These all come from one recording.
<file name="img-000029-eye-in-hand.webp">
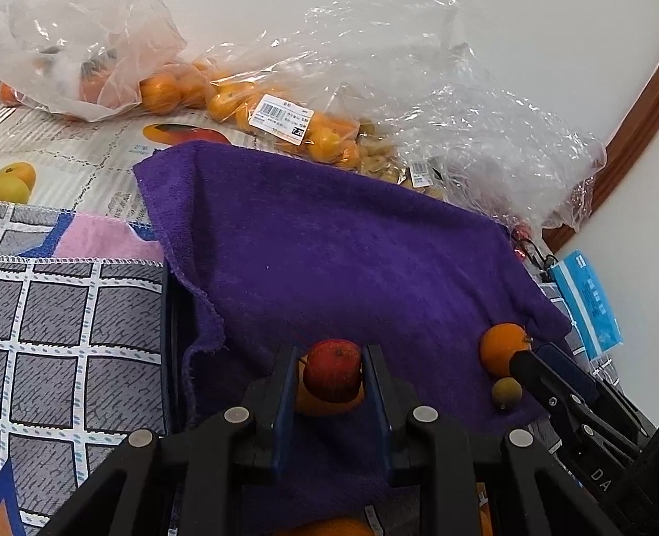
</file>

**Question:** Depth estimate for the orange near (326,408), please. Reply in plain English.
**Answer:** I'd say 0.125 m.

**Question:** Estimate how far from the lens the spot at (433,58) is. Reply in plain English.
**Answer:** 0.306 m from the camera.

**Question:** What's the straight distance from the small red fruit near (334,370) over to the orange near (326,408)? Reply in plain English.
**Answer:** roughly 0.026 m

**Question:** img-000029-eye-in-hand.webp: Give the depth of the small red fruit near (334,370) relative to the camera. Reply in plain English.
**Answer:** Looks like 0.111 m.

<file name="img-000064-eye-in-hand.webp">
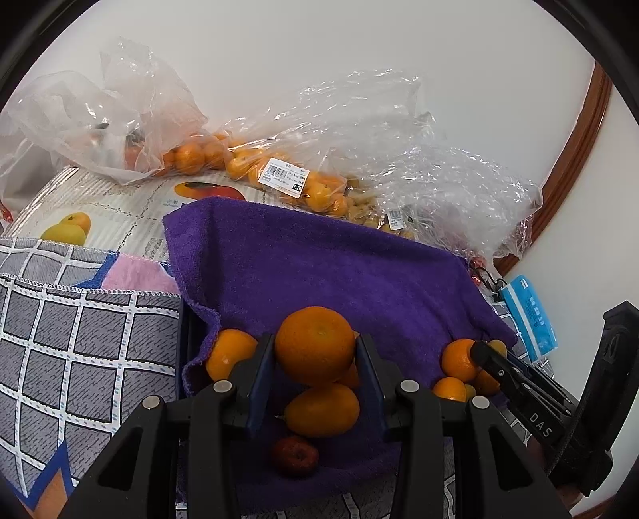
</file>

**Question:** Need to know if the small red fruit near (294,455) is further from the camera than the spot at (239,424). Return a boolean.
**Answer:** true

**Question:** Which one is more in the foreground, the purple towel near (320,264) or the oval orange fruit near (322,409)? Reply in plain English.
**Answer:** the oval orange fruit

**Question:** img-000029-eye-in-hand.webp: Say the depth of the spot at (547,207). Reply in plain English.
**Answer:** Approximately 0.436 m.

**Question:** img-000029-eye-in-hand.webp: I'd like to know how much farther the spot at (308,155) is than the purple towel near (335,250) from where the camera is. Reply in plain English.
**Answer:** Close to 0.068 m.

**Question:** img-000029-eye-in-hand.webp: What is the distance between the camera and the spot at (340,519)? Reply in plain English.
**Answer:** I'd say 0.088 m.

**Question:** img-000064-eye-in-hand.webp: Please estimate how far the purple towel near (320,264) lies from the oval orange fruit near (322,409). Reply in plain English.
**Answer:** About 0.140 m.

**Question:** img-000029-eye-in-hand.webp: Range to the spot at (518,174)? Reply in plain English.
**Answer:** The camera is 0.310 m from the spot at (518,174).

